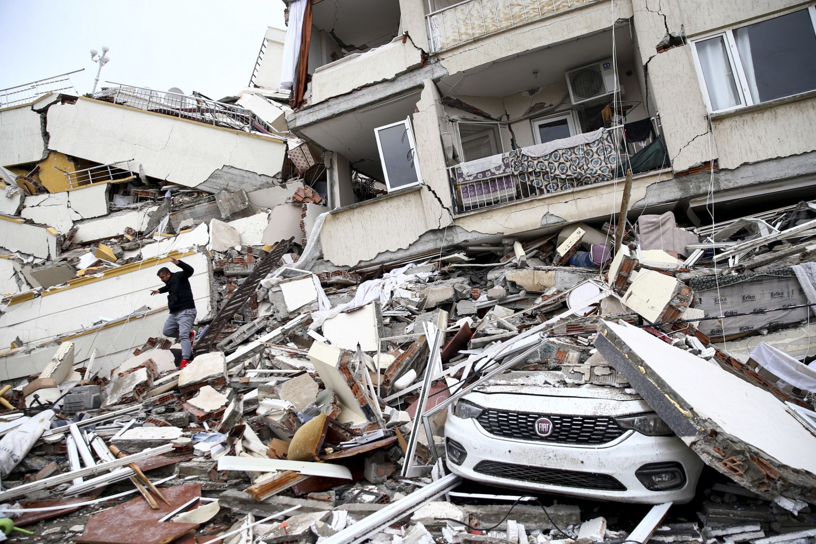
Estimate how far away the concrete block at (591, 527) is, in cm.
319.1
